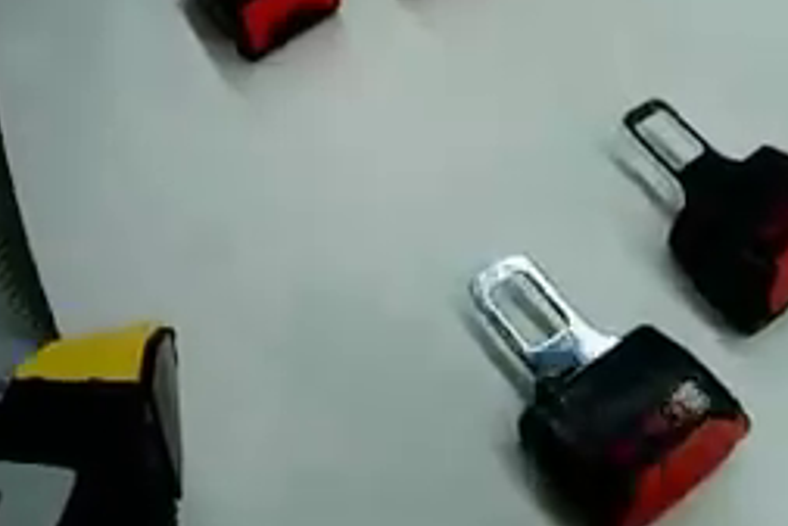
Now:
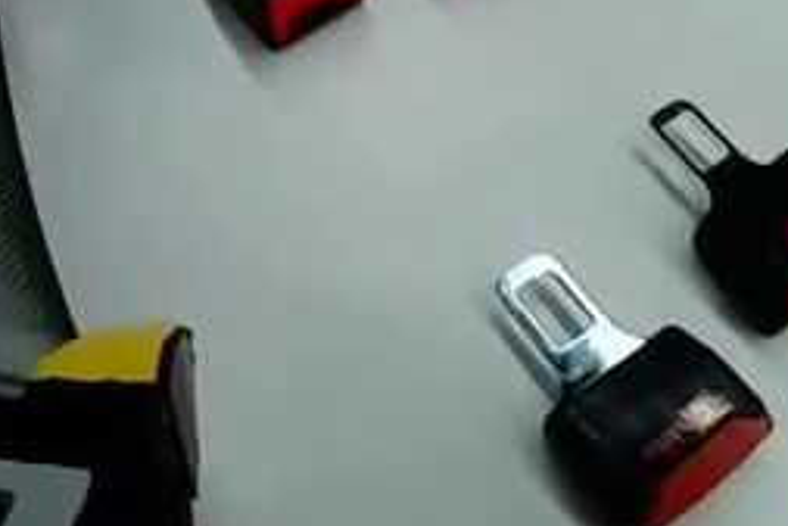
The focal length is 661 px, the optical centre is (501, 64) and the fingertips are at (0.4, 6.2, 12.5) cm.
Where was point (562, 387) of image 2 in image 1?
[535, 387]
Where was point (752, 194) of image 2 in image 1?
[726, 191]
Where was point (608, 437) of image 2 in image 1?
[583, 438]
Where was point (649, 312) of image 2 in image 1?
[623, 312]
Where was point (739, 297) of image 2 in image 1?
[716, 295]
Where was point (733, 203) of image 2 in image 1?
[707, 201]
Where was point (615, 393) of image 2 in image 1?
[589, 394]
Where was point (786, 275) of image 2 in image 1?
[763, 272]
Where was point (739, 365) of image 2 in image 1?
[715, 365]
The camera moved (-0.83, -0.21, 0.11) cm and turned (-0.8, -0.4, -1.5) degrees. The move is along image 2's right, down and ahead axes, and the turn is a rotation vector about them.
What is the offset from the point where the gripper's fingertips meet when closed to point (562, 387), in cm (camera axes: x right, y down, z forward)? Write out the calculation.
Match in image 1: (535, 387)
Lens distortion: large, but it mostly cancels out here
Corrected for the turn = (535, 387) rotated by (0.8, 0.4, 1.5) degrees = (531, 377)
Parallax in x = 531 − 562 = -31 px
Pixels from centre = 531 − 501 = 30 px
Depth = (focal length × move right − pixels from centre × move ahead) ÷ parallax = (661 × (-0.83) − 30 × 0.11) ÷ (-31) = (-548.63 − 3.3) ÷ (-31) = -551.93 ÷ (-31) = 17.8 cm
Right of the camera ≈ 1.8 cm
Down from the camera ≈ 9.5 cm
Offset = (right, down, depth) − fingertips = (1.8, 9.5, 17.8) − (0.4, 6.2, 12.5) = (1.4, 3.3, 5.3) cm
Is that point where the fingertips would close? no
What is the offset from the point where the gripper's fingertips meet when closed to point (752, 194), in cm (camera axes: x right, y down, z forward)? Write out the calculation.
Match in image 1: (726, 191)
Lens distortion: too large to triangulate
Estimated depth ≈ 20.6 cm
Right of the camera ≈ 8.3 cm
Down from the camera ≈ 4.3 cm
Offset = (right, down, depth) − fingertips = (8.3, 4.3, 20.6) − (0.4, 6.2, 12.5) = (7.9, -1.9, 8.1) cm
Is that point where the fingertips would close? no
